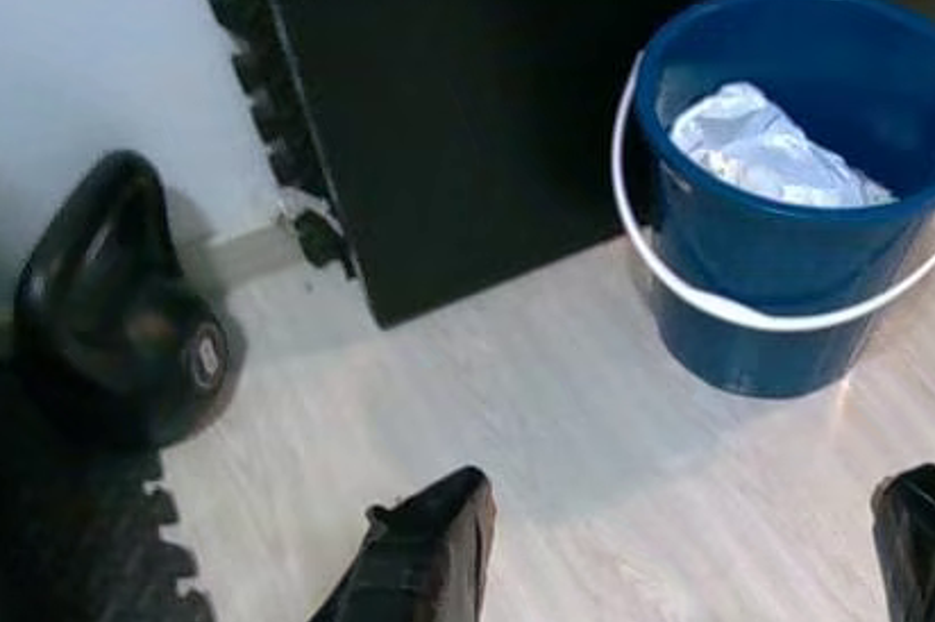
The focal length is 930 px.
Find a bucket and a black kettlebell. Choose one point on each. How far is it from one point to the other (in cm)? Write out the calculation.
Bucket: pixel (818, 175), depth ≈ 85.8 cm
Black kettlebell: pixel (116, 312), depth ≈ 77.3 cm
Offset in the image plane ≈ 61.9 cm
Depth offset = 85.8 - 77.3 = 8.5 cm
Straight-line distance = √(offset in the image plane² + depth offset²) = √(61.9² + 8.5²) = 62.5 cm
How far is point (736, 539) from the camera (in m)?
0.821
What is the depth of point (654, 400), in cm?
90.0
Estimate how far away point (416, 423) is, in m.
0.883
